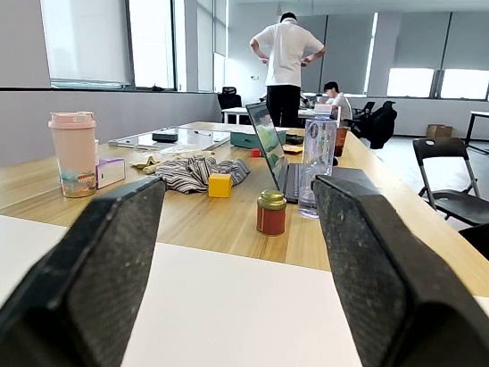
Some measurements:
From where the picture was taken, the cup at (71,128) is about 22.8 inches away.
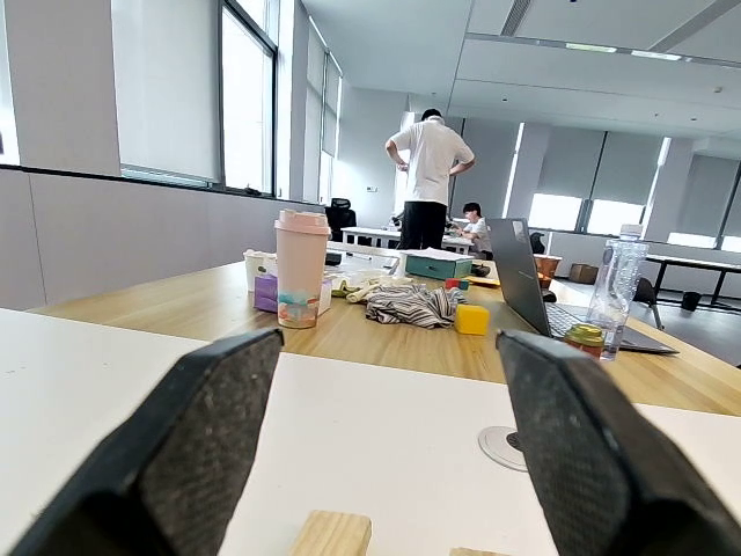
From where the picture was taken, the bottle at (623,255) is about 21.6 inches away.
